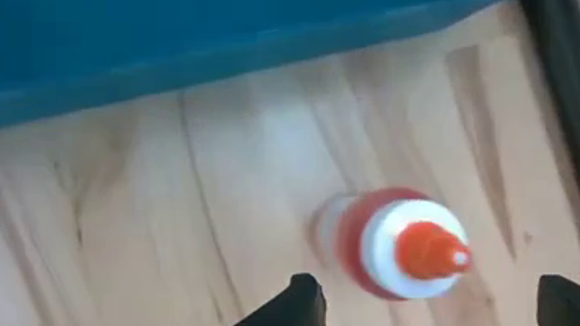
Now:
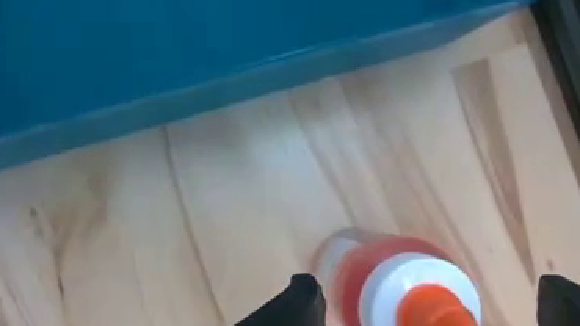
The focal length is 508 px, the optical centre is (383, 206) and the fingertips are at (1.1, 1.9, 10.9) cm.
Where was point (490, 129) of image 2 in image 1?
[478, 113]
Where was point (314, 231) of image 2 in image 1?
[314, 193]
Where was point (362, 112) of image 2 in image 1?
[362, 89]
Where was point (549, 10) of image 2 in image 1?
[536, 1]
